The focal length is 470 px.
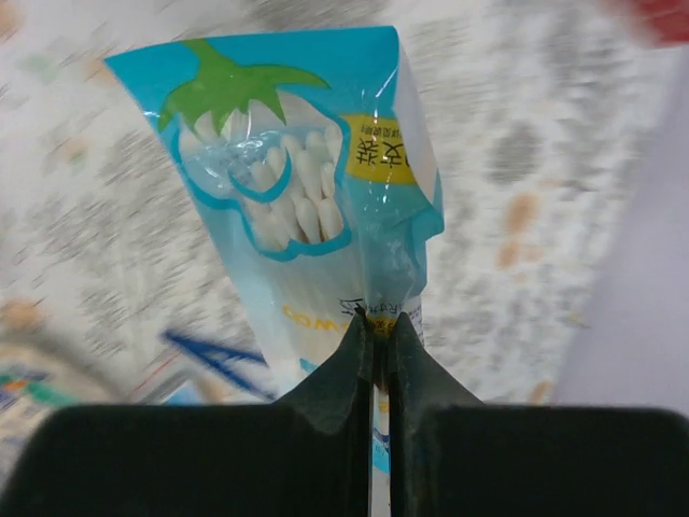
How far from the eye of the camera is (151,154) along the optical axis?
248mm

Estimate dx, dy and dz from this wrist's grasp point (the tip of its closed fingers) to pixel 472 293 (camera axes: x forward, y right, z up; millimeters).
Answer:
(281, 108, -13)

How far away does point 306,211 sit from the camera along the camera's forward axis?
0.122 metres

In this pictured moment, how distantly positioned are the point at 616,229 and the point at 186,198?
1.577ft

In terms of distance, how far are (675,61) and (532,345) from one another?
0.334m

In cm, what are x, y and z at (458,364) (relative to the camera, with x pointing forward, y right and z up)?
(46.6, 11.6, -10.8)

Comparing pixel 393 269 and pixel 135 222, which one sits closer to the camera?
pixel 393 269

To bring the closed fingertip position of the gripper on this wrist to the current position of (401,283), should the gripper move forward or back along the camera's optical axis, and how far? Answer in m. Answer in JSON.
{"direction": "back", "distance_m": 0.025}

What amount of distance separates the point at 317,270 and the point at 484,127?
0.274 meters

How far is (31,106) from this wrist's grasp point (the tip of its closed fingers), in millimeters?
186

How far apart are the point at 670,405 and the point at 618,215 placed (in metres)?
0.220

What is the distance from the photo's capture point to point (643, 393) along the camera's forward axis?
1.690ft

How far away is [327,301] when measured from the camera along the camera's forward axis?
0.429 feet

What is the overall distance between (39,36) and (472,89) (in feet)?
0.838

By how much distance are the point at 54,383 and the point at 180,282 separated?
0.081m

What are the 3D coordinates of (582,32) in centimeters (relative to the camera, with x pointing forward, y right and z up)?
(36.2, 19.4, 18.4)

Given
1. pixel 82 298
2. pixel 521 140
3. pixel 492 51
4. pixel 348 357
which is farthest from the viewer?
pixel 521 140

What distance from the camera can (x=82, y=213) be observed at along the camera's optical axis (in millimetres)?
244

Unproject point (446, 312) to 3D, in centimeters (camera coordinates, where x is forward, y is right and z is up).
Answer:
(42.3, 9.4, -5.0)

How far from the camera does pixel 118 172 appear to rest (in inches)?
9.62

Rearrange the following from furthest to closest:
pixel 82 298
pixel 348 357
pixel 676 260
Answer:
pixel 676 260 → pixel 82 298 → pixel 348 357

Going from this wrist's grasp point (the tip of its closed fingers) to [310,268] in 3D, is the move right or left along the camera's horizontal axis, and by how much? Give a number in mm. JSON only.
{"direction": "left", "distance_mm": 21}

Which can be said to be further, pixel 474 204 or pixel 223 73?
pixel 474 204

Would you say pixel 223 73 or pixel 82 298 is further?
pixel 82 298

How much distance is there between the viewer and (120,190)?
24.8 centimetres

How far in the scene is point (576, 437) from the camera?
0.100 ft

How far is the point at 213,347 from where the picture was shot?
1.031 ft
